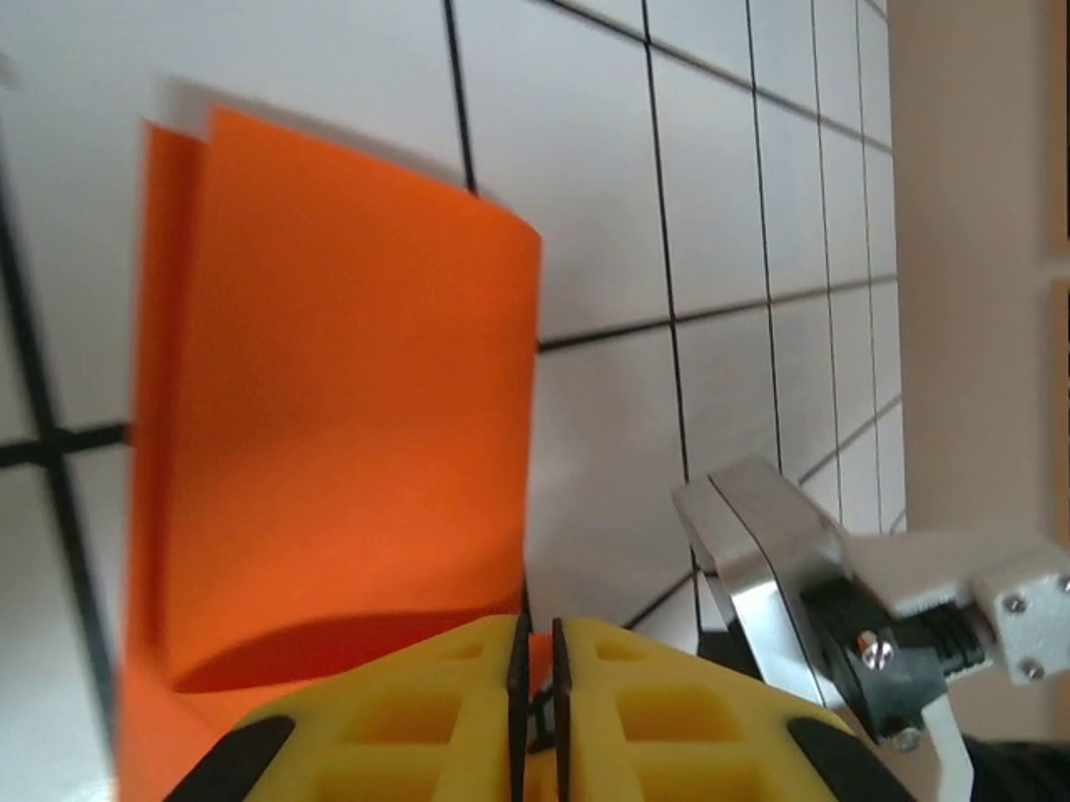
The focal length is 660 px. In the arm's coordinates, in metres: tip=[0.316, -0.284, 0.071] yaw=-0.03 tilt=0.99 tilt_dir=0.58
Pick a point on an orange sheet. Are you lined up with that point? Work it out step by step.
Orange sheet: pixel (336, 329)
Going straight down, the gripper lands at: (313, 585)
Gap right in the picture ≈ 0.003 m
Gap up in the picture ≈ 0.051 m
Picture right, in the arm's axes = (cos(yaw), sin(yaw)) = (cos(-0.03), sin(-0.03)) = (1.000, -0.030)
Picture up, in the arm's axes = (-sin(yaw), cos(yaw)) = (0.030, 1.000)
Move = gap right × picture right + gap up × picture up = 0.003 × (1.000, -0.030) + 0.051 × (0.030, 1.000) = (0.005, 0.051) m
Target = tip + move = (0.316, -0.284) + (0.005, 0.051) = (0.321, -0.233) m
Length of the move = √(0.005² + 0.051²) = 0.051 m
Lined up (within 0.02 m)? 0.051 ≥ 0.02, so no
